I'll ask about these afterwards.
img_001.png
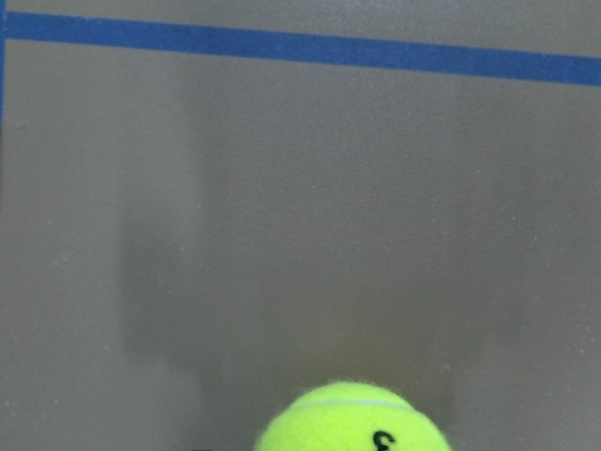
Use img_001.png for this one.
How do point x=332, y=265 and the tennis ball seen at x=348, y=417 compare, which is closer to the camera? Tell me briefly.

Closer: the tennis ball seen at x=348, y=417

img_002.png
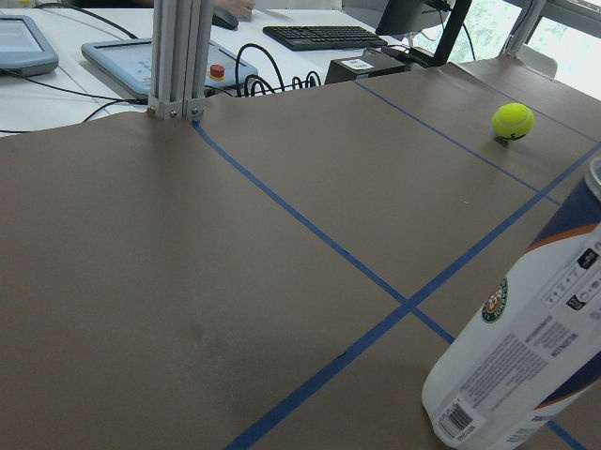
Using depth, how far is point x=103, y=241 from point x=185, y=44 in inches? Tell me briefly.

I'd say 10.4 inches.

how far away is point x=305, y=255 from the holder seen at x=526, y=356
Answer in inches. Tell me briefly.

Around 9.0 inches.

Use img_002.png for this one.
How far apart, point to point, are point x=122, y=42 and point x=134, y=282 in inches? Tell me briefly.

About 28.1 inches apart.

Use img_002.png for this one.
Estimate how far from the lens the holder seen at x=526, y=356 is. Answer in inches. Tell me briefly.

Roughly 9.5 inches.

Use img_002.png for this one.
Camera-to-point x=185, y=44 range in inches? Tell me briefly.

Maybe 20.1 inches.

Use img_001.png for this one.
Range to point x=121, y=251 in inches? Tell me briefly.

About 7.0 inches.

